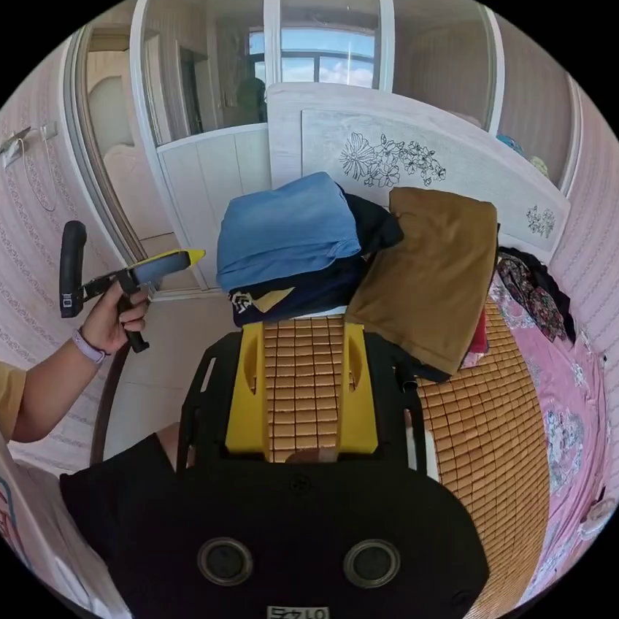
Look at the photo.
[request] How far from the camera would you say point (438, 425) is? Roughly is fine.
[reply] 38 cm
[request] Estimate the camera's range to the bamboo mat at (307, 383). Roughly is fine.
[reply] 44 cm
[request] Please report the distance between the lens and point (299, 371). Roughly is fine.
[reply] 46 cm
